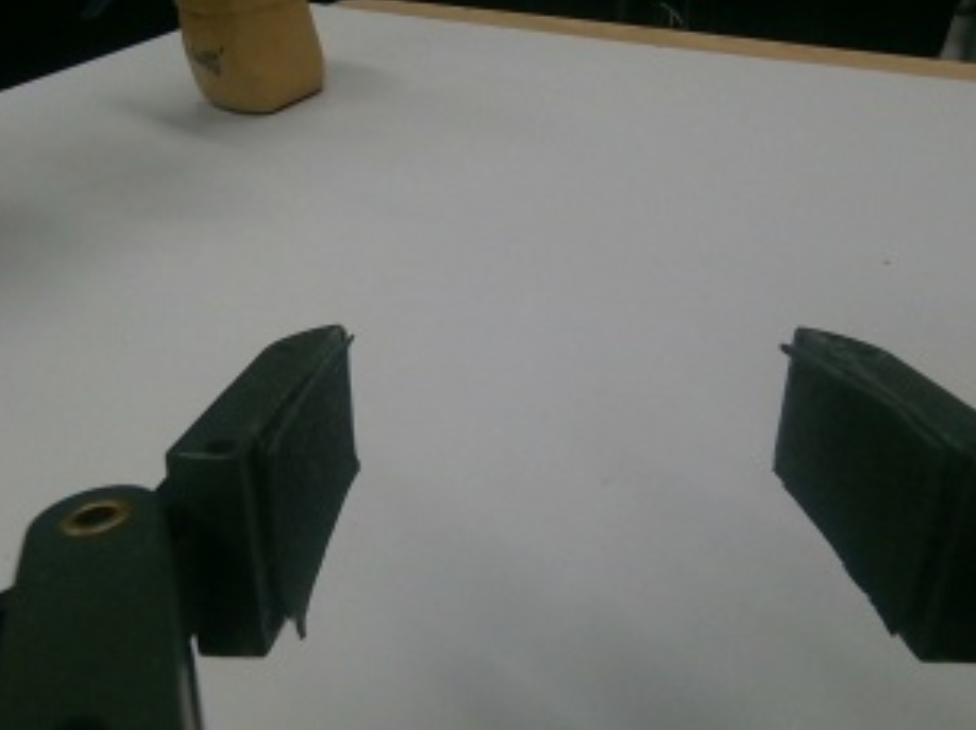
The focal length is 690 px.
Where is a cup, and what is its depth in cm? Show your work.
Location: (247, 20)
Edges: (187, 46), (310, 14)
Apparent span = √((310 − 187)² + (46 − 14)²) = 127 px
True span ≈ 7.4 cm
Distance = focal length × true span ÷ apparent span = 690 × 7.4 ÷ 127 = 40.2 cm
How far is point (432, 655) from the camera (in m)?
0.15
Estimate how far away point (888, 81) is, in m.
0.37
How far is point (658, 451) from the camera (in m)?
0.19
